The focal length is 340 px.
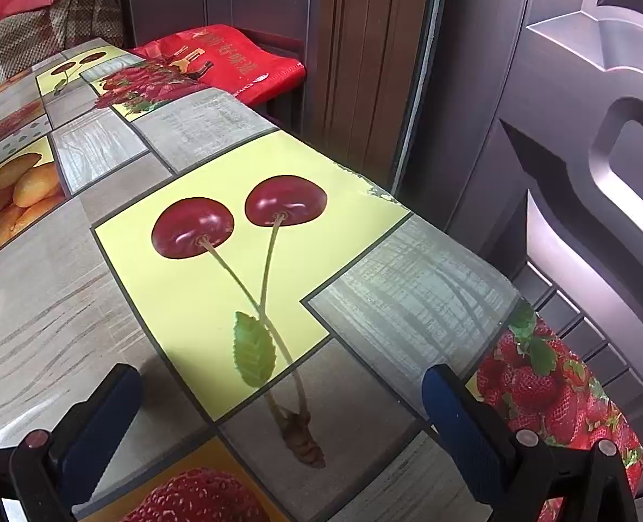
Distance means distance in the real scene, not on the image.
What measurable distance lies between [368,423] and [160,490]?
0.07 meters

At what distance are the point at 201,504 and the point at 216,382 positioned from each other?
0.04 meters

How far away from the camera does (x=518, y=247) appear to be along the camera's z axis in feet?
1.30

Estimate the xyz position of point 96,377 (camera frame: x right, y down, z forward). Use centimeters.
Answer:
(-8.2, 4.3, 9.8)

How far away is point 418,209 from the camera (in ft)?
1.61

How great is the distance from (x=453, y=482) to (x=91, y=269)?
0.567ft

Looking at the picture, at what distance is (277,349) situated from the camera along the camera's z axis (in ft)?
0.37

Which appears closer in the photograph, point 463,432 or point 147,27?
point 463,432

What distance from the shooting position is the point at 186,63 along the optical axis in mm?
512

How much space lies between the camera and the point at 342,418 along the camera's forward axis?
0.10 m

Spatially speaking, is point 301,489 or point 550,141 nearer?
point 301,489

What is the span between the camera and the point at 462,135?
1.222 feet

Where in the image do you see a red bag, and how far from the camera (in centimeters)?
(226,57), 51.4 centimeters

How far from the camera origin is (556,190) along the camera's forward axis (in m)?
0.31

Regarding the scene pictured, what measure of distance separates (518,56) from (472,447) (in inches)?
14.56

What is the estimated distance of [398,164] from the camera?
0.33m

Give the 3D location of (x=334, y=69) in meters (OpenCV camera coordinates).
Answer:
(0.018, -0.197, 0.306)

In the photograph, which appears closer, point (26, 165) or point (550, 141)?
point (26, 165)
